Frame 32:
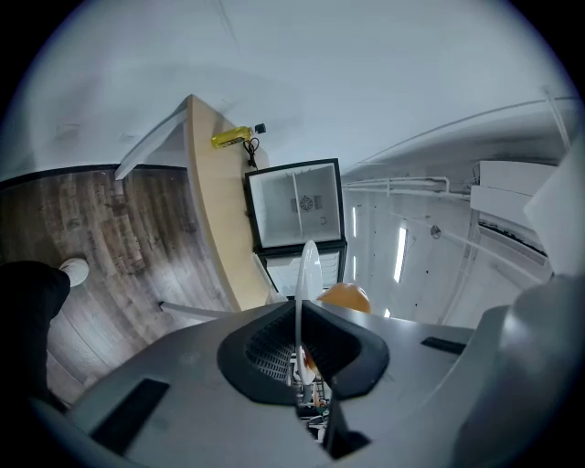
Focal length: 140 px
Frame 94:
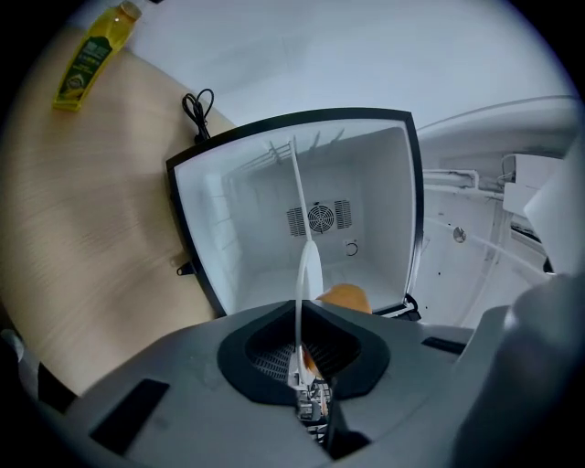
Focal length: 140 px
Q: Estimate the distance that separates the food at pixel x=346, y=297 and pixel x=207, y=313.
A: 31.8 cm
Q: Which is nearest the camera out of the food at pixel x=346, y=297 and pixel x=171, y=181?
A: the food at pixel x=346, y=297
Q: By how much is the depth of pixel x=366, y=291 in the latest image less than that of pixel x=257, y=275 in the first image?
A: 40.8 cm
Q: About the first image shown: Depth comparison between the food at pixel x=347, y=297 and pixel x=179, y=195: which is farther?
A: pixel x=179, y=195
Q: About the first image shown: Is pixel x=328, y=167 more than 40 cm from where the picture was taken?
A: yes
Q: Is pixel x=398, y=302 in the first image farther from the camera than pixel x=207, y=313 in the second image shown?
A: yes
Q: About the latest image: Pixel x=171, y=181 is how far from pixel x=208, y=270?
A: 18.6 cm
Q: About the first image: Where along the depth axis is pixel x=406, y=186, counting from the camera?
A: 182.1 cm
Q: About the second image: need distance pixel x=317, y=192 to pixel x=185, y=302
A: 41.6 cm
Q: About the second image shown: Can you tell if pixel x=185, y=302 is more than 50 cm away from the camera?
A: no
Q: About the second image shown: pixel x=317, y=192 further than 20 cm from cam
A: yes
